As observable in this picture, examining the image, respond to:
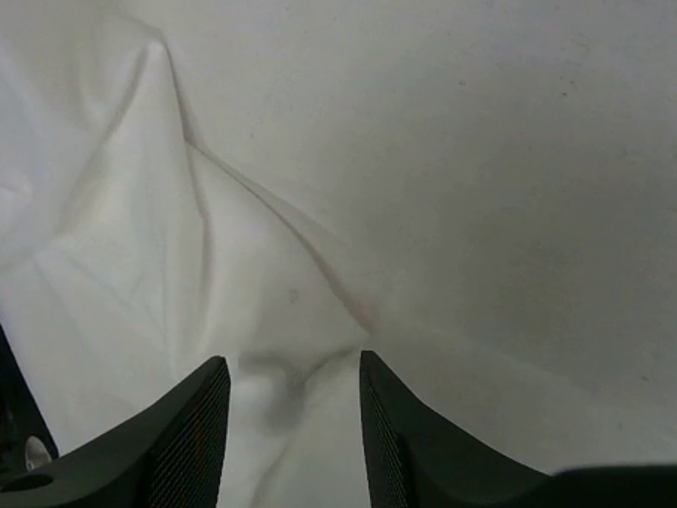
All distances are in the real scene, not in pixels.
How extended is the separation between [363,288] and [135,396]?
128 mm

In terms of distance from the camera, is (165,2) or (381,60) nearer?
(381,60)

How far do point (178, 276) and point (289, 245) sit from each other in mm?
57

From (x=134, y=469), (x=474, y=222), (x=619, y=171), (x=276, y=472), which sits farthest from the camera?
(x=276, y=472)

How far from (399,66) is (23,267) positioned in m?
0.21

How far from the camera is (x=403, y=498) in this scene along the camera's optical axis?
0.238 feet

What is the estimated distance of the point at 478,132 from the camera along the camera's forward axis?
14.1cm

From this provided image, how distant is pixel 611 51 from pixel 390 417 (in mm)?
85

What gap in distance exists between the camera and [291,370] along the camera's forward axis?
7.36 inches

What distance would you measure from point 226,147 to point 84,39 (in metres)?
0.07

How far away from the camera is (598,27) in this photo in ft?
0.40

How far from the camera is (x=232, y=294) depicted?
0.654 ft

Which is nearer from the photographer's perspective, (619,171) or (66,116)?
(619,171)

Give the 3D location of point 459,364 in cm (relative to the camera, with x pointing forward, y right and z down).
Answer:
(15.0, 3.1, 2.8)

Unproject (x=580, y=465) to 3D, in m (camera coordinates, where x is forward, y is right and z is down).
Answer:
(0.134, 0.056, 0.049)

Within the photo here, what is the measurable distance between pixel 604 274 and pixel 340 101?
0.08 meters

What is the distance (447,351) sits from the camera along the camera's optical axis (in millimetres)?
152

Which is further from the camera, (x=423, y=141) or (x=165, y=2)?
(x=165, y=2)

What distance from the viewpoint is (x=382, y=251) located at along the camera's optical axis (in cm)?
16.1

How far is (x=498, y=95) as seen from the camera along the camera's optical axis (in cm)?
13.7

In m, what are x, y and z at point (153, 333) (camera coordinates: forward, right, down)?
(0.231, -0.074, 0.032)

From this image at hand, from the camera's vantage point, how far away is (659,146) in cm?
11.9

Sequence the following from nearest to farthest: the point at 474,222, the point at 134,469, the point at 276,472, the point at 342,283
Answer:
the point at 134,469, the point at 474,222, the point at 342,283, the point at 276,472
